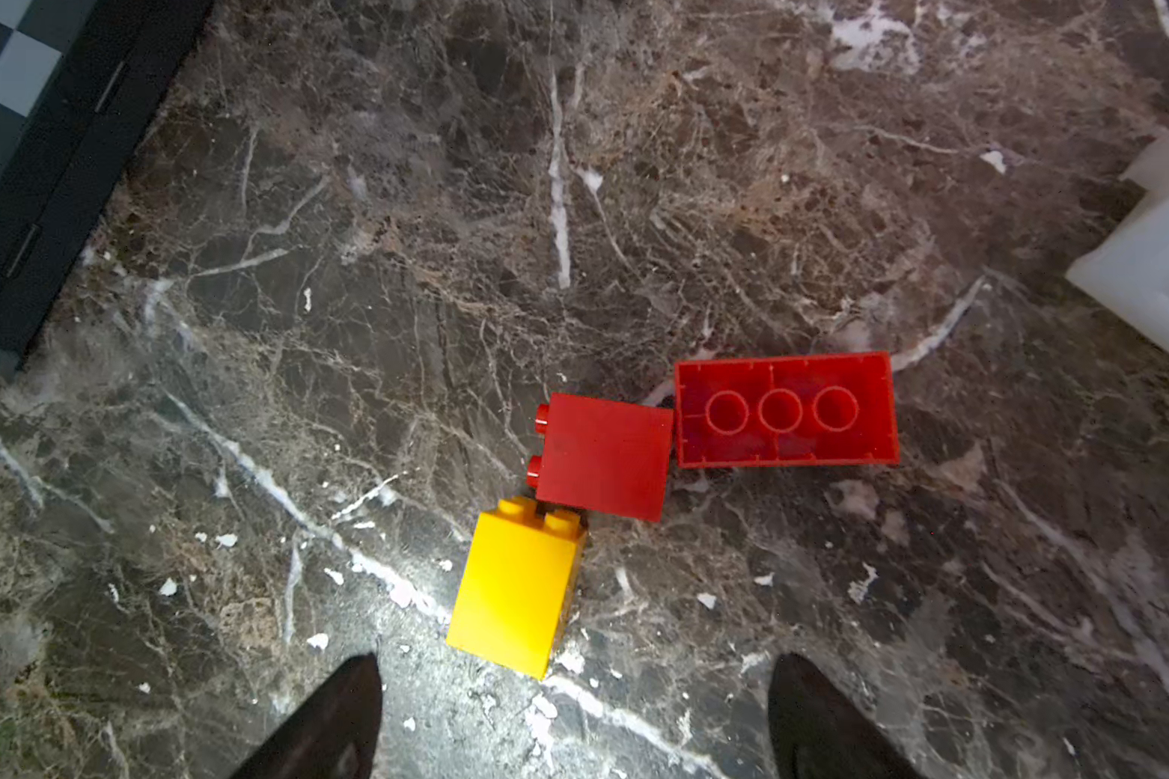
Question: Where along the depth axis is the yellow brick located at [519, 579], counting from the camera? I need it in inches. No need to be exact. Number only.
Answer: 6

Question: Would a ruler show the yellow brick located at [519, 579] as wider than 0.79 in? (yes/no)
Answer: yes

